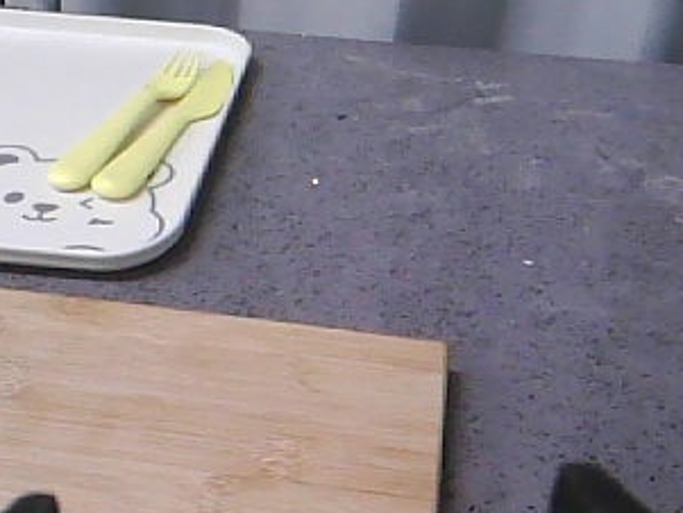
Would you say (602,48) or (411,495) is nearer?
(411,495)

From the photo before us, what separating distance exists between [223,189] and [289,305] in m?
0.103

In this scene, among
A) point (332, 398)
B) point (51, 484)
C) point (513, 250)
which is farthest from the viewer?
point (513, 250)

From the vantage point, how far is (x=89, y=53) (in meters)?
0.666

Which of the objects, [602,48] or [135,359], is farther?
[602,48]

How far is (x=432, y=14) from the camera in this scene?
2.412 feet

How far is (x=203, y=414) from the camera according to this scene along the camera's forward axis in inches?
15.01

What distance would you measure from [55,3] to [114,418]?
44.5cm

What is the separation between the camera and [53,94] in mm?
618

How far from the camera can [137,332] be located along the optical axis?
1.375 feet

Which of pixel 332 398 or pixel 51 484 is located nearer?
pixel 51 484

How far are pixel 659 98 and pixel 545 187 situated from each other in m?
0.137

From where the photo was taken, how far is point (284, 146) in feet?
1.931

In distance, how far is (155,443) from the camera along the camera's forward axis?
368 mm

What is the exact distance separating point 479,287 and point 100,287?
0.536 feet

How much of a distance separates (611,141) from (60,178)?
0.293 metres

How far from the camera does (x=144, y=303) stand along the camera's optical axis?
0.465m

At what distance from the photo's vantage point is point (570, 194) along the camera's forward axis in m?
0.561

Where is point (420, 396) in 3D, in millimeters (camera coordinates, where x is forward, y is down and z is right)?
(396, 49, 28)

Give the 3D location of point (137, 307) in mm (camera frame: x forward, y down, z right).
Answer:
(431, 20, -80)

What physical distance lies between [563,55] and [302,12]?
0.174 metres

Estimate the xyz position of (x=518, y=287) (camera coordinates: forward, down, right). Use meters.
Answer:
(0.490, 0.013, 0.077)

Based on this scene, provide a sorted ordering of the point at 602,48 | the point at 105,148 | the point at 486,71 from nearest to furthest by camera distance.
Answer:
1. the point at 105,148
2. the point at 486,71
3. the point at 602,48
